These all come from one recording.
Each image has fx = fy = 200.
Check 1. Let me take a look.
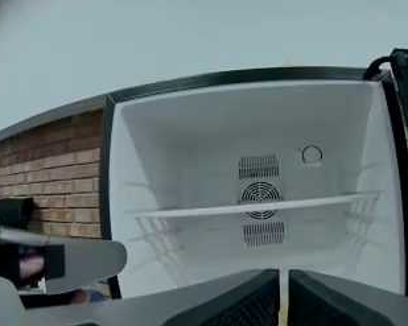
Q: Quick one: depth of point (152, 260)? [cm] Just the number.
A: 33.5
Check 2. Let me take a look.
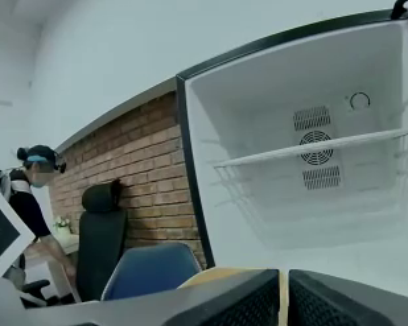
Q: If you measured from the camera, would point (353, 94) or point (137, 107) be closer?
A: point (353, 94)
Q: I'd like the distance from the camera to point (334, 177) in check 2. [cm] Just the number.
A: 39.9
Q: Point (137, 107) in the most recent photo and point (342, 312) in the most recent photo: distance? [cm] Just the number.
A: 123.4
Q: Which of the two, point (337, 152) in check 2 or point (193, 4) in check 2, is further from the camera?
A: point (193, 4) in check 2
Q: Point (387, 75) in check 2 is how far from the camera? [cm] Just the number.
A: 25.0
